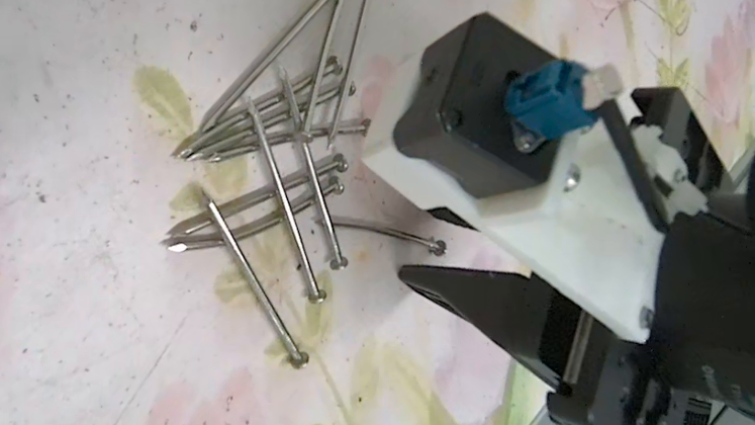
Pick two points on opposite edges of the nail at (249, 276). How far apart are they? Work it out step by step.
Actual size: about 6.8 cm
Opposite edges: (205, 204), (303, 365)
Size in pixels = sqrt((303 - 205)^2 + (365 - 204)^2) = 188 px
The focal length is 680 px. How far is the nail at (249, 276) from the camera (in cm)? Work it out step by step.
Distance = focal length * actual size / size in pixels = 680 * 6.8 / 188 = 24.6 cm
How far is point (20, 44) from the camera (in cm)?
18.3
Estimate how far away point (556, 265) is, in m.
0.180
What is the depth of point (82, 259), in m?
0.196
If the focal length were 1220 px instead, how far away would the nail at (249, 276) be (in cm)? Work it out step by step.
Distance = focal length * actual size / size in pixels = 1220 * 6.8 / 188 = 44.1 cm
